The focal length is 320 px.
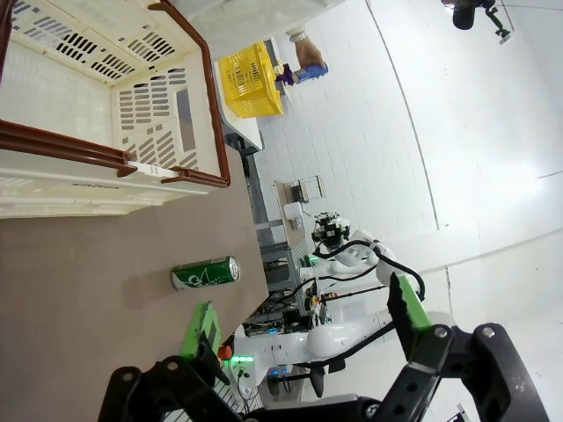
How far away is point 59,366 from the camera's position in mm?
293

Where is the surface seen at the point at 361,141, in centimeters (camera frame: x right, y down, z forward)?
(101.0, -94.6, 391.0)

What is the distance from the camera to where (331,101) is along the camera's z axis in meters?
3.98

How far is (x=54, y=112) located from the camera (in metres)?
0.36

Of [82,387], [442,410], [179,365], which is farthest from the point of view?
[442,410]

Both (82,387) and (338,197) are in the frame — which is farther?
(338,197)

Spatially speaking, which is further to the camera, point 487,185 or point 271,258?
point 487,185

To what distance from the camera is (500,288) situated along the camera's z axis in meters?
3.46

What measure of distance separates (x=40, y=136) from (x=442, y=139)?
164.56 inches

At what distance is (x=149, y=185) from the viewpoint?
324mm

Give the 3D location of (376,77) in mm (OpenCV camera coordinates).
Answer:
(1218, -1807, 3781)

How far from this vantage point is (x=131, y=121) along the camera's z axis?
0.50 metres

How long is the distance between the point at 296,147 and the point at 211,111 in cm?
378.0

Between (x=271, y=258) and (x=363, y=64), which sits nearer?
(x=271, y=258)

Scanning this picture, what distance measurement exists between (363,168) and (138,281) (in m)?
3.73

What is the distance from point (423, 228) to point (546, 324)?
2421mm

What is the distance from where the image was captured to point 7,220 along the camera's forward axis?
269mm

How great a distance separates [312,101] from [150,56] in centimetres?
385.6

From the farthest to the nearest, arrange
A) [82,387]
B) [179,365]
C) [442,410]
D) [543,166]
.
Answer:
[543,166] → [442,410] → [82,387] → [179,365]

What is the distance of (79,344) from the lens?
0.34 meters

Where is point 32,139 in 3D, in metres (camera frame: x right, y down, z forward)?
(-0.141, -0.043, 0.137)

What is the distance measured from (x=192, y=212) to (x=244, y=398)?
2.347ft

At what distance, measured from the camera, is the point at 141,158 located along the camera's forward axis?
0.49 meters
